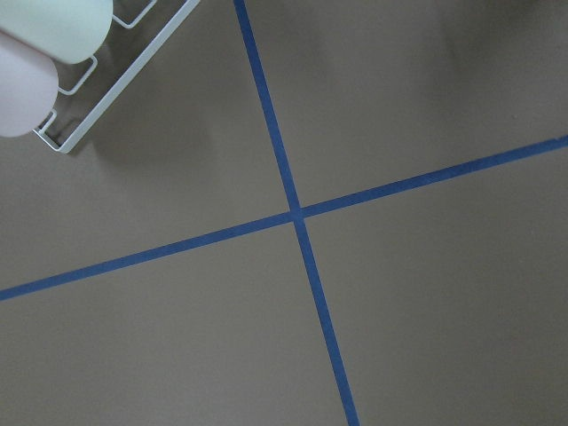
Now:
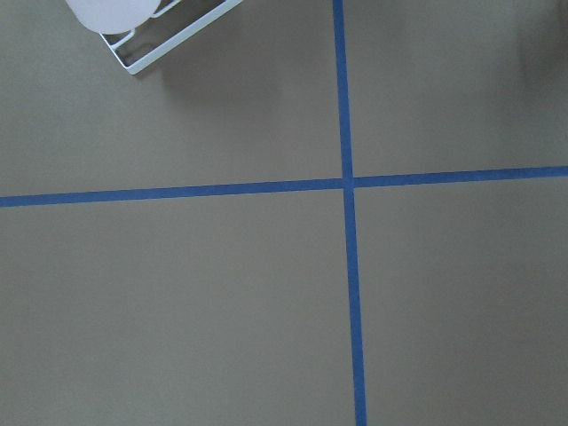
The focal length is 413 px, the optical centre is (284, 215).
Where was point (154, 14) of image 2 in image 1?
[69, 92]
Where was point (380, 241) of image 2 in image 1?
[341, 267]
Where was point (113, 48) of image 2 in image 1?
[41, 132]
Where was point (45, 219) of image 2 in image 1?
[18, 311]
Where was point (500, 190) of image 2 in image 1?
[453, 189]
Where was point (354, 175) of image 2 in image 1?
[301, 205]
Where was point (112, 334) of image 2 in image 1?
[103, 408]
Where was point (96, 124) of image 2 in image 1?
[43, 210]
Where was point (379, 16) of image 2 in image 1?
[293, 36]
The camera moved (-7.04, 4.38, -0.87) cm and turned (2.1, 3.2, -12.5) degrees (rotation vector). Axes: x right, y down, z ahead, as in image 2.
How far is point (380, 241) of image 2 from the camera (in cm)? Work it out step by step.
In image 1: (341, 267)
Lens distortion: small
Without the rotation = (341, 267) rotated by (-2.1, -3.2, 12.5) degrees = (304, 291)
Disparity in x = 304 - 380 = -76 px
Pixels from centre = 304 - 284 = 20 px
Depth = (focal length · move right - pixels from centre · move ahead) / disparity = (413 · (-7.04) - 20 · (-0.87)) / (-76) = (-2907.52 - (-17.4)) / (-76) = -2890.12 / (-76) = 38.0 cm
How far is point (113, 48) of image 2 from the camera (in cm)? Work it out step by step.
In image 1: (41, 132)
Lens distortion: small
Without the rotation = (41, 132) rotated by (-2.1, -3.2, 12.5) degrees = (35, 91)
Disparity in x = 35 - 113 = -78 px
Pixels from centre = 35 - 284 = -249 px
Depth = (focal length · move right - pixels from centre · move ahead) / disparity = (413 · (-7.04) - (-249) · (-0.87)) / (-78) = (-2907.52 - 216.63) / (-78) = -3124.15 / (-78) = 40.1 cm
